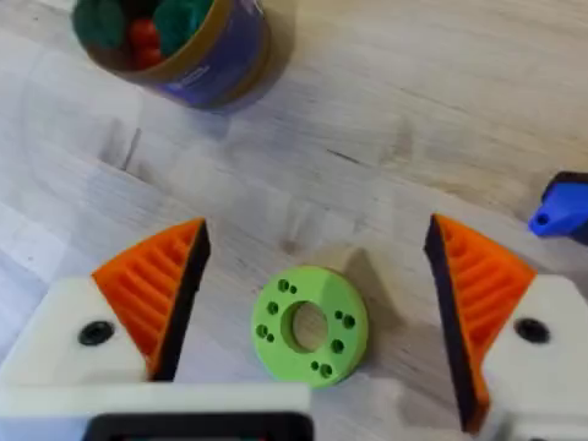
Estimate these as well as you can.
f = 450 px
State how much farther from the camera the spot at (77, 108) is than the bucket at (186, 55). Roughly is fine. -> 0.18 m.
Please tell me the depth of the disc at (311, 330) as seen from the camera. Roughly is fine. -> 0.35 m.
What's the depth to the spot at (186, 27)? Roughly is fine. -> 0.34 m.
depth of the spot at (349, 226)
Roughly is fine. -> 0.35 m.
Please tell me the depth of the spot at (288, 31) as seen from the camera. Roughly is fine. -> 0.41 m.
distance camera the spot at (518, 164)
Roughly is fine. -> 0.31 m.
please estimate depth for the spot at (125, 135)
Roughly is fine. -> 0.47 m.
How far away does the spot at (436, 354) sit from the point where this was shot? Roughly is fine. -> 0.31 m.
